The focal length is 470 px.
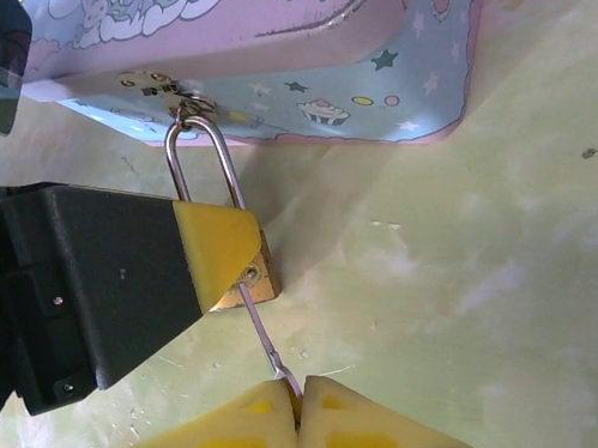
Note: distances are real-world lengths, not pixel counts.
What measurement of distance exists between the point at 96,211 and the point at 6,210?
24 mm

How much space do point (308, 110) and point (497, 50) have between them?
6.7 centimetres

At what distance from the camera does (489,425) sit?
131 millimetres

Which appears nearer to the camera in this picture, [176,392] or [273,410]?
[273,410]

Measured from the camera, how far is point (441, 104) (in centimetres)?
14.2

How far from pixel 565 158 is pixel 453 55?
4.4 cm

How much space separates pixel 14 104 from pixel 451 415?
17.4 centimetres

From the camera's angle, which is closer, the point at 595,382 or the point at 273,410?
the point at 273,410

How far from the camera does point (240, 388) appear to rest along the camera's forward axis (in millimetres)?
181

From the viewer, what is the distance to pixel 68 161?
0.961ft

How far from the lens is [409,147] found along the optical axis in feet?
0.541

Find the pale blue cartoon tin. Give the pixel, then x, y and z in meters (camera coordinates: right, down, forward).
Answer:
(296, 66), at (-0.001, -0.039, 0.116)

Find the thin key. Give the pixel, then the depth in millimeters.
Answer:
[265, 339], 175 millimeters

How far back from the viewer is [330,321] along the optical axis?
0.546ft

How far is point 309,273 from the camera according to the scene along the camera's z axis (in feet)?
0.576

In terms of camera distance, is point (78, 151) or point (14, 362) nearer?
point (14, 362)

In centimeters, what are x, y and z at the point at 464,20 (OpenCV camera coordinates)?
(5.0, -6.1, 14.1)

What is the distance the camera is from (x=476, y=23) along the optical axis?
15.6cm

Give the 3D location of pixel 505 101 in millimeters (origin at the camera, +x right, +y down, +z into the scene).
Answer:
(66, -39, 150)
